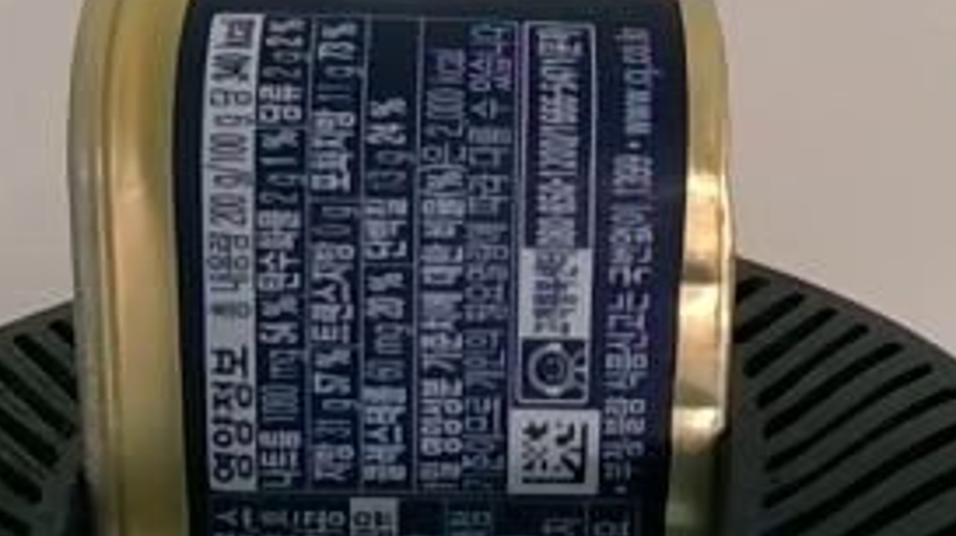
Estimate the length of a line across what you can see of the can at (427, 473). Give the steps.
Real size: about 4.7 cm
Endpoints: (90, 483), (713, 466)
Size in pixels = sqrt((713 - 90)^2 + (483 - 466)^2) = 623 px
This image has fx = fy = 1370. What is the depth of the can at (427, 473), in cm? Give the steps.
Distance = focal length * real size / size in pixels = 1370 * 4.7 / 623 = 10.3 cm
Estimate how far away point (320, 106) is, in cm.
9.9
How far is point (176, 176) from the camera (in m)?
0.098
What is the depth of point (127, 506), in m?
0.102
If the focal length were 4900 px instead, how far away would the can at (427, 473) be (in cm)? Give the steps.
Distance = focal length * real size / size in pixels = 4900 * 4.7 / 623 = 37.0 cm
